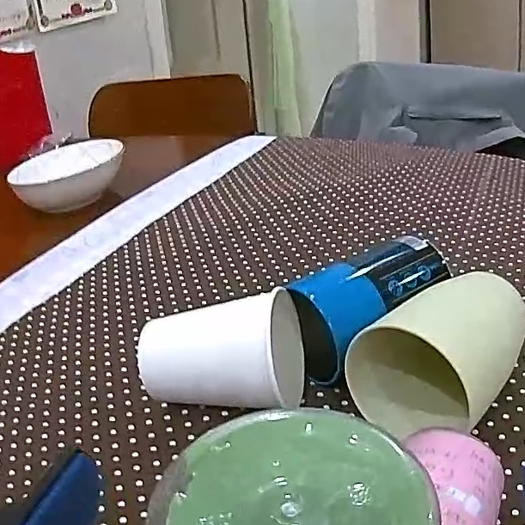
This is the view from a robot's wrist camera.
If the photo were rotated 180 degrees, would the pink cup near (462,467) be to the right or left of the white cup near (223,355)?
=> Left
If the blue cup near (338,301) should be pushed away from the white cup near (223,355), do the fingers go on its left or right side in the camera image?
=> Left
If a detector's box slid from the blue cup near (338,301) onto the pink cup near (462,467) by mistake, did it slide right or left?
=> Right
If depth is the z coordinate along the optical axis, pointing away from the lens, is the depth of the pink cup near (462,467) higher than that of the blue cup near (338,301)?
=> No
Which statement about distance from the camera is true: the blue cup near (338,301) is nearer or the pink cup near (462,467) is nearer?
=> The pink cup is nearer
